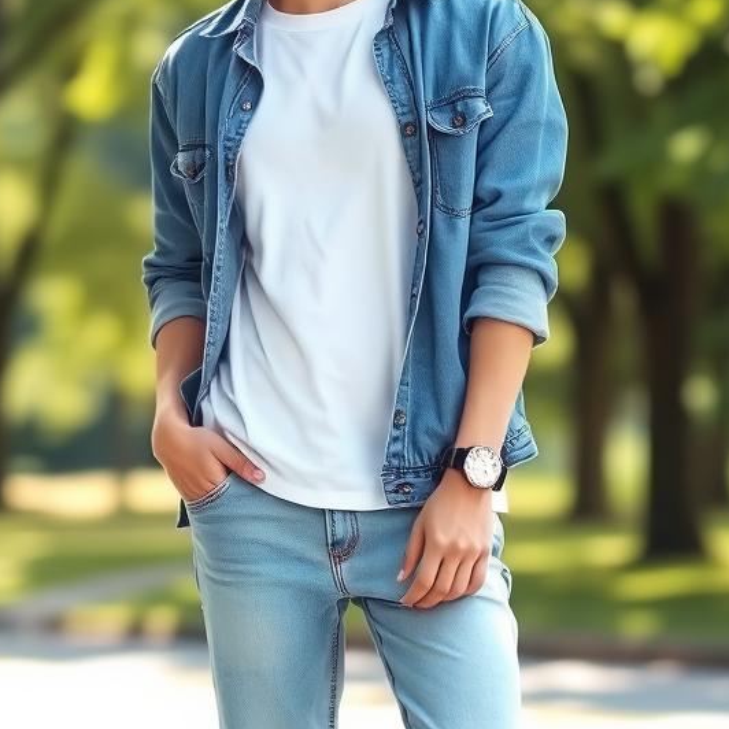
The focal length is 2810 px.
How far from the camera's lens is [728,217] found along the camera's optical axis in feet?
66.0

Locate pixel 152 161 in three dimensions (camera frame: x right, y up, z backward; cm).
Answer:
(-33, 32, -443)

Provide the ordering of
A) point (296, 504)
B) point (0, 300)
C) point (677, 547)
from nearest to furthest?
point (296, 504), point (677, 547), point (0, 300)

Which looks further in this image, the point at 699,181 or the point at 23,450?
the point at 23,450

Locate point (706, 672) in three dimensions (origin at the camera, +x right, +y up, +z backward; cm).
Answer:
(179, -161, -1474)

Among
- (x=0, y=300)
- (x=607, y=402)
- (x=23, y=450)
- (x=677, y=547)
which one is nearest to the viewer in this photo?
(x=677, y=547)

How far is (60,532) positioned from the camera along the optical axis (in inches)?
1350

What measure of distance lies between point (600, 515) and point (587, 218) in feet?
23.5

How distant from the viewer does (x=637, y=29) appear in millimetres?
19403

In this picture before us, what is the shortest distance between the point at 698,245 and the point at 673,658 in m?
11.1

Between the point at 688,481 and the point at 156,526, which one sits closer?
the point at 688,481

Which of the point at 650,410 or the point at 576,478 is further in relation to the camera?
the point at 576,478

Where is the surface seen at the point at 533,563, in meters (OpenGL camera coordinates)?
(1.55, -1.82, -25.70)

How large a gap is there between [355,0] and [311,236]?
0.38m

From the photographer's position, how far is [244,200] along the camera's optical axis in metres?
4.12

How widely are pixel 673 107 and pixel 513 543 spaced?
10.8 m

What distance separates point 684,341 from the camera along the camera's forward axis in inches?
1006

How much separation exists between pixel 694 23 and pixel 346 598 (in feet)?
50.3

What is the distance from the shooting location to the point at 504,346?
3.99 m

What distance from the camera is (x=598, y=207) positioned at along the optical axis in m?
25.5

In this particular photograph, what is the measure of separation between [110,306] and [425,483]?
40359 millimetres

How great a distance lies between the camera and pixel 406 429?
3.99m

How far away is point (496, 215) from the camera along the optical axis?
4.07 meters
